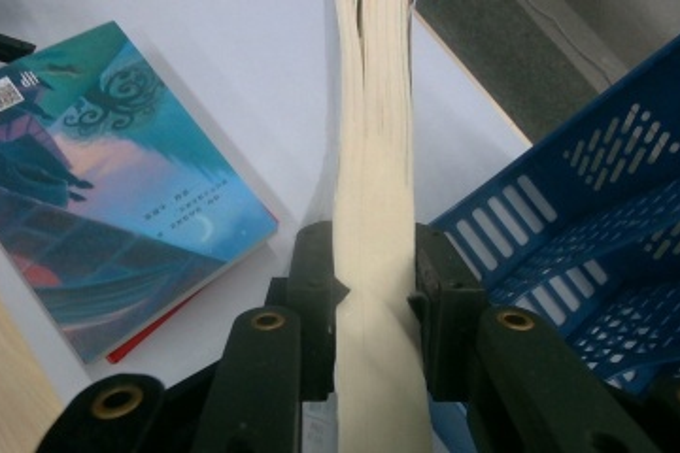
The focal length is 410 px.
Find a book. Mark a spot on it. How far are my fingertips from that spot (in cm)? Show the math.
Where the fingertips would meet: at (362, 258), depth: about 11.2 cm
Book: at (123, 212), depth: about 31.2 cm
Ahead = object depth - fingertip depth = 31.2 - 11.2 = 20.0 cm
Right of the fingertips: about -16.6 cm
Down from the fingertips: about -2.0 cm
Total distance = sqrt(ahead^2 + right^2 + down^2) = sqrt(20.0^2 + (-16.6)^2 + (-2.0)^2) = 26.1 cm
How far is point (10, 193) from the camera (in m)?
0.30
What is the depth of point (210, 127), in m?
0.40
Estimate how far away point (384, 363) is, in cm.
9.0
